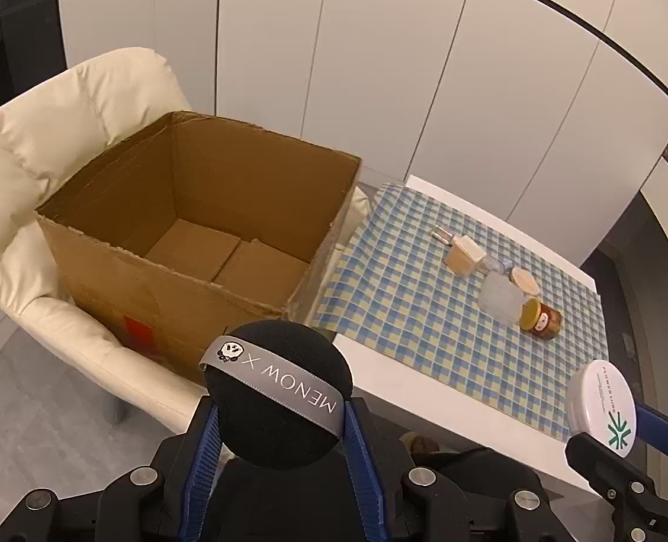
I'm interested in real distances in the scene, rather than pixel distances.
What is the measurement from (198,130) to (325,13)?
38.21 inches

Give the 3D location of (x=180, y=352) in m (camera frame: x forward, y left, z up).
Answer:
(0.382, 0.174, -0.092)

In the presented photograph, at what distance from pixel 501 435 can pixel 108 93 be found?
2.656 ft

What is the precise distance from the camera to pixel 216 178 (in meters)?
0.541

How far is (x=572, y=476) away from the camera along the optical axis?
41.6 centimetres

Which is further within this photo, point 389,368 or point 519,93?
point 519,93

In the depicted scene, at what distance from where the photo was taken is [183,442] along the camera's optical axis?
3.18 inches

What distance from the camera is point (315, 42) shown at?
118.7 centimetres

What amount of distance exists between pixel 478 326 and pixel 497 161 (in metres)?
0.981

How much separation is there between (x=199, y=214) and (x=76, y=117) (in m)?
0.281

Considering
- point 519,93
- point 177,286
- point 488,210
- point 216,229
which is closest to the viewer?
point 177,286

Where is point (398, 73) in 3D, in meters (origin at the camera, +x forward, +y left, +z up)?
(1.187, -0.256, 0.728)

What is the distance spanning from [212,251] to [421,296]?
349 millimetres

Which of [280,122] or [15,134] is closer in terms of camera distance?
[15,134]

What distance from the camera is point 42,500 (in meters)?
0.047

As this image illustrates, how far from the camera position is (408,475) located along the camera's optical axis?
0.074m

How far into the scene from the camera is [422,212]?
727 millimetres

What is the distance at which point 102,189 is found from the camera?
395 mm

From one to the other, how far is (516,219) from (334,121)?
852mm

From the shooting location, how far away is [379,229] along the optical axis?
25.69 inches

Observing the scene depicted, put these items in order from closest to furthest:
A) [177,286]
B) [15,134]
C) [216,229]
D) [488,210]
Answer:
[177,286]
[15,134]
[216,229]
[488,210]

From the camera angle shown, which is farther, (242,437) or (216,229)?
(216,229)

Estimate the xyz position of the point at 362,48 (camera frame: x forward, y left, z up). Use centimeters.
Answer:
(115.8, -13.3, 81.6)
